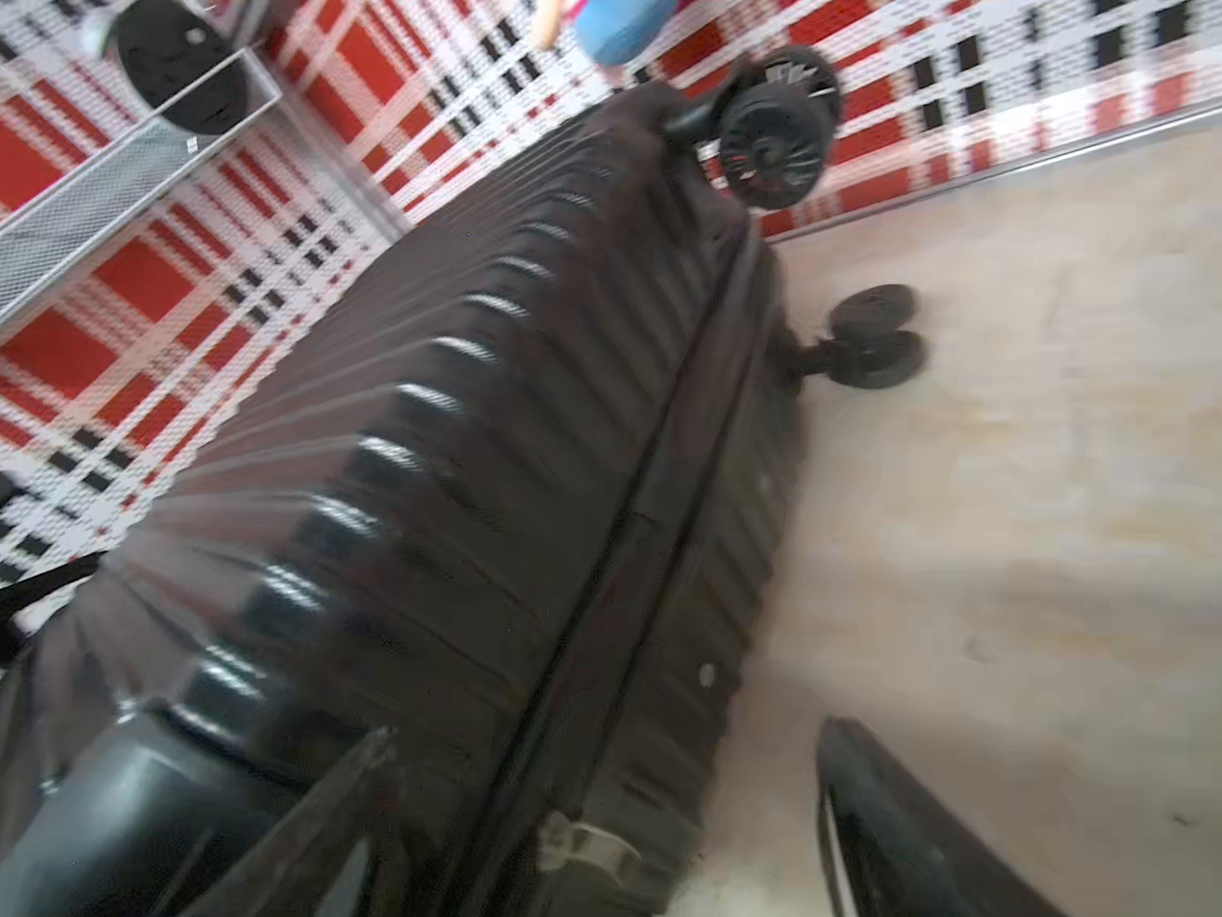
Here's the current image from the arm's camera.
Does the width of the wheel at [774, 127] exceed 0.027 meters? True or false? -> True.
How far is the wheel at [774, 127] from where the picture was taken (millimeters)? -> 247 millimeters.
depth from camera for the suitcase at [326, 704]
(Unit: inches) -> 4.9 inches.
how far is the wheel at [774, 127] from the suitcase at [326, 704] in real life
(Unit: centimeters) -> 27.5 centimeters.
